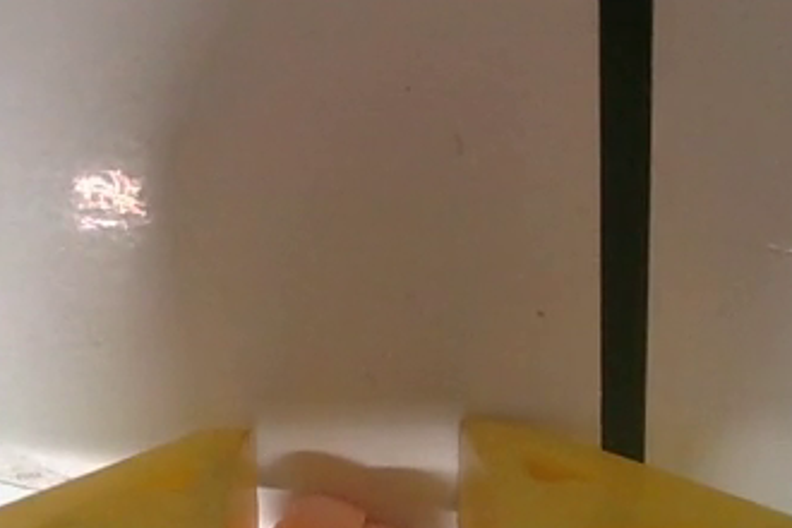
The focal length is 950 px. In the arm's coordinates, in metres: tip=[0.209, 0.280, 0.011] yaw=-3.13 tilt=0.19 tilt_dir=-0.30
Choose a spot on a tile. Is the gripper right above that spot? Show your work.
Tile: at (138, 87)
Spot straight below the gripper: (356, 465)
Error right in the picture ≈ -0.018 m
Error up in the picture ≈ 0.040 m
Picture right, in the arm's axes = (cos(yaw), sin(yaw)) = (cos(-3.13), sin(-3.13)) = (-1.000, -0.012)
Picture up, in the arm's axes = (-sin(yaw), cos(yaw)) = (0.012, -1.000)
Move = error right × picture right + error up × picture up = -0.018 × (-1.000, -0.012) + 0.040 × (0.012, -1.000) = (0.018, -0.040) m
New position = tip + move = (0.209, 0.280) + (0.018, -0.040) = (0.227, 0.240) m
Distance to move = √(0.018² + (-0.040)²) = 0.044 m
Lined up (within 0.02 m)? 0.044 ≥ 0.02, so no
